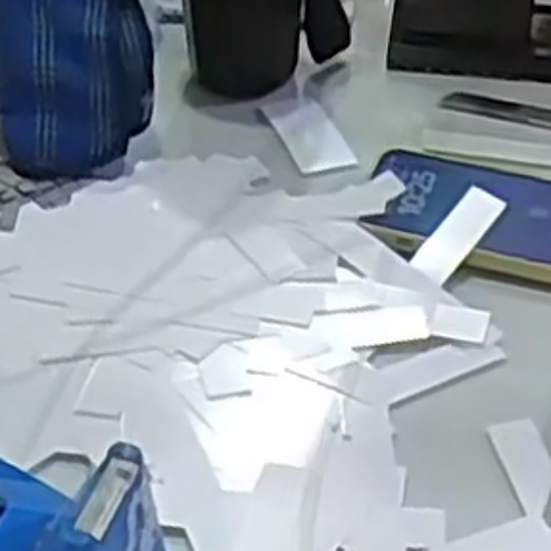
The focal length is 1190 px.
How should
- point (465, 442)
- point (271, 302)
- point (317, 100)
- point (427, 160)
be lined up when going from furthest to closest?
point (317, 100)
point (427, 160)
point (271, 302)
point (465, 442)

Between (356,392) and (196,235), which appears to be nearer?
(356,392)

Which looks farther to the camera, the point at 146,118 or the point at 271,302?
the point at 146,118

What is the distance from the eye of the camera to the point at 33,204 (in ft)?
2.123

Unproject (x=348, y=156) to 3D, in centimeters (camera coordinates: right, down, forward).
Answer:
(4.3, -6.9, 69.1)

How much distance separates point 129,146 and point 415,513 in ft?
0.998

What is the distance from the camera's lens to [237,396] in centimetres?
54.2

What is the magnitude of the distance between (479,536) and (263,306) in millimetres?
164

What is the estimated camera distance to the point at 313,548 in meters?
0.473

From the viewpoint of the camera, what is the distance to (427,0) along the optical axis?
79.3 centimetres

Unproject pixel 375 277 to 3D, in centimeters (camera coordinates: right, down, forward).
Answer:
(5.1, 0.1, 59.8)

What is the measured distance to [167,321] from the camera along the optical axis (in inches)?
22.71

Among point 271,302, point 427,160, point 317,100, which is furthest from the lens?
point 317,100

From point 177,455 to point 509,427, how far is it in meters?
0.149

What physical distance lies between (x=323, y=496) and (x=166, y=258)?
0.175 m

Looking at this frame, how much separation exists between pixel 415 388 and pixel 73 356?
0.524 feet

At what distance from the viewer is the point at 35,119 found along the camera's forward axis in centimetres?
66.3

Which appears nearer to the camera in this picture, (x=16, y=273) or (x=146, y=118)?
(x=16, y=273)

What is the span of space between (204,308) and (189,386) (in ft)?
0.169

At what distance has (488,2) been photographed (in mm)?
794

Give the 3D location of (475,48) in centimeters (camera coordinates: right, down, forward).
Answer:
(13.3, -15.1, 78.8)

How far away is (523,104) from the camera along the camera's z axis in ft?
2.453

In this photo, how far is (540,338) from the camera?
22.85 inches
